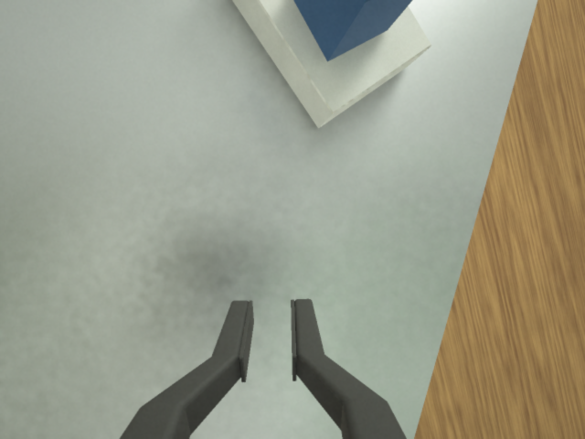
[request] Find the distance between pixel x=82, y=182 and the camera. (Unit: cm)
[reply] 15.8 centimetres
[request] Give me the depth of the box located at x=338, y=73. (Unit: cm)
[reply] 16.1 centimetres
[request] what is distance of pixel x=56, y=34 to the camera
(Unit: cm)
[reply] 15.6 centimetres
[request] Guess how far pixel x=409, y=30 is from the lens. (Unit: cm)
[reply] 17.1 centimetres
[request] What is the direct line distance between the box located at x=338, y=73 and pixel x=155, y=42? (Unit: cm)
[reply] 10.1 centimetres
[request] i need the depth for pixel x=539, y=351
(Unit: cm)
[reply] 22.2 centimetres
